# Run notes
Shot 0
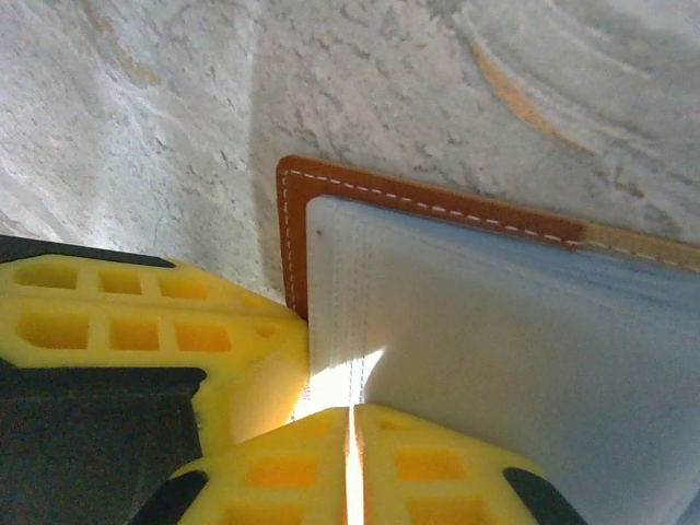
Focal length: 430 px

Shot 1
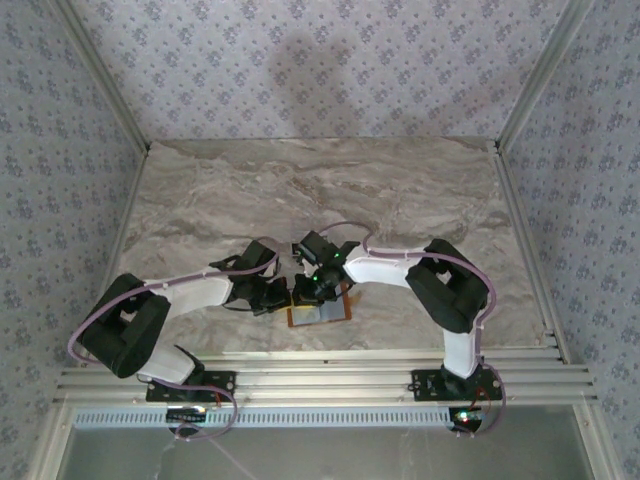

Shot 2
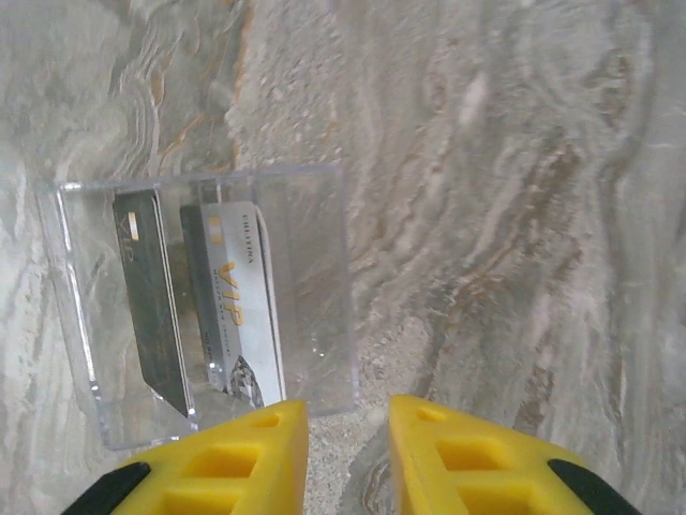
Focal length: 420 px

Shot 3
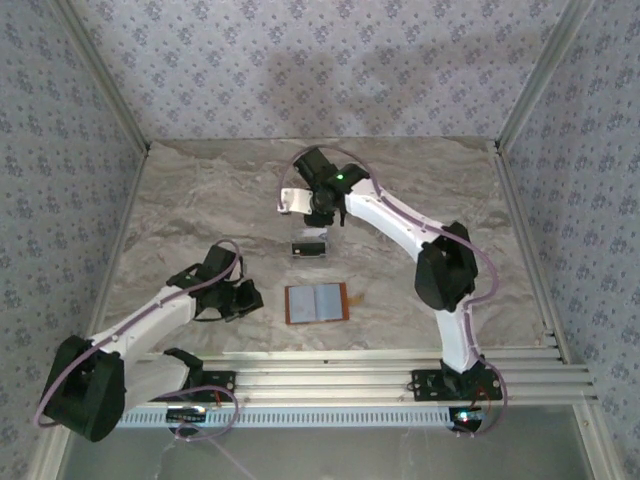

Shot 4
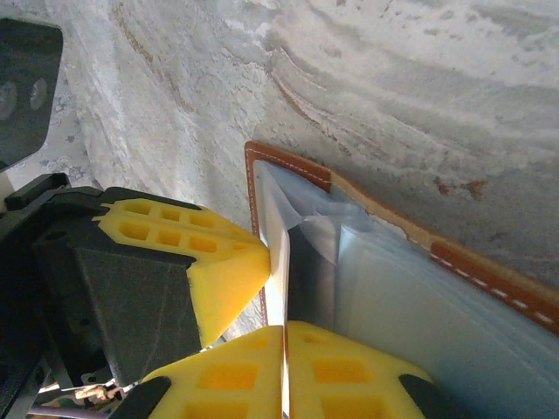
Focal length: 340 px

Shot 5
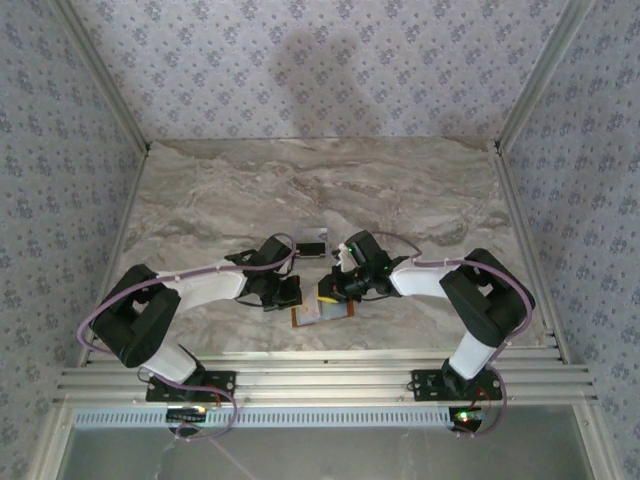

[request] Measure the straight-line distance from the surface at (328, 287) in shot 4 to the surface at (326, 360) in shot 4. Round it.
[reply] 2 cm
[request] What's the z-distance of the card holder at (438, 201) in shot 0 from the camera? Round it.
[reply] 7 cm
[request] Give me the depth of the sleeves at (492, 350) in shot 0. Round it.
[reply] 7 cm
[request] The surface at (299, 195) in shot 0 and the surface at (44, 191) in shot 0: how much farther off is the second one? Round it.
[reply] 8 cm
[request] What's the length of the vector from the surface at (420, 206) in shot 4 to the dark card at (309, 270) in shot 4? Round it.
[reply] 3 cm
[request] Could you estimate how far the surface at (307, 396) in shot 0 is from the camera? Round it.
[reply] 11 cm
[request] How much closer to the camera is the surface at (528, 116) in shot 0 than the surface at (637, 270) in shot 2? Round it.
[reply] 26 cm
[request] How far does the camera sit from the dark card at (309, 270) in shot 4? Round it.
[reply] 9 cm
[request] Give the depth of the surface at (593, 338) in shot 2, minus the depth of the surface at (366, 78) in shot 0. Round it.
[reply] 24 cm
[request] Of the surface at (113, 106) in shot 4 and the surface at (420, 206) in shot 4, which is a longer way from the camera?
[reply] the surface at (113, 106) in shot 4
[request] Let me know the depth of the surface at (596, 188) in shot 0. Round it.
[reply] 6 cm
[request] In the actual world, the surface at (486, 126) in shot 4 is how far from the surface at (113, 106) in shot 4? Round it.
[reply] 33 cm
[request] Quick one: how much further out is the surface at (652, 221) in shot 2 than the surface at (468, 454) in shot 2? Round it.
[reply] 25 cm
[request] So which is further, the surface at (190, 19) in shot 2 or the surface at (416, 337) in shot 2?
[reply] the surface at (416, 337) in shot 2
